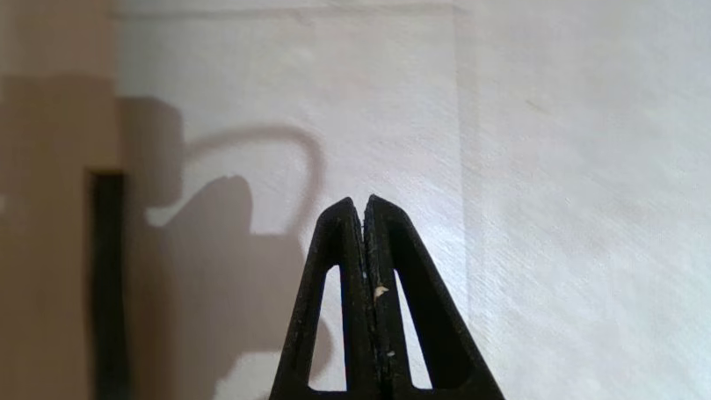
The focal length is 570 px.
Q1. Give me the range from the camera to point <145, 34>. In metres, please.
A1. About 0.28 m

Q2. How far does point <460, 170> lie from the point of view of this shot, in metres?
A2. About 0.30 m

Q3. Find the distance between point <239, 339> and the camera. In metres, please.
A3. About 0.28 m

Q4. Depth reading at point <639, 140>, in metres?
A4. About 0.31 m

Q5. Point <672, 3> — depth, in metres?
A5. About 0.32 m

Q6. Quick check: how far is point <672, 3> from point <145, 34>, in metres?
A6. About 0.28 m

